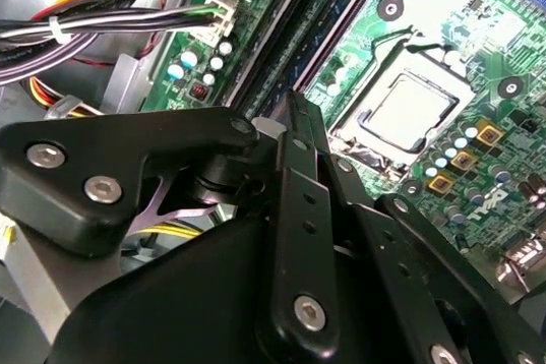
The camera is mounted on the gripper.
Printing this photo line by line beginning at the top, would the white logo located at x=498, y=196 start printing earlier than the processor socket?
no

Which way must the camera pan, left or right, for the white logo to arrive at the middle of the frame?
right

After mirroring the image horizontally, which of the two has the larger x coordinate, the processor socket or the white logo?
the processor socket

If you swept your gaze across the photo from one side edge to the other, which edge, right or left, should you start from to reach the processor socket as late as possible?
left

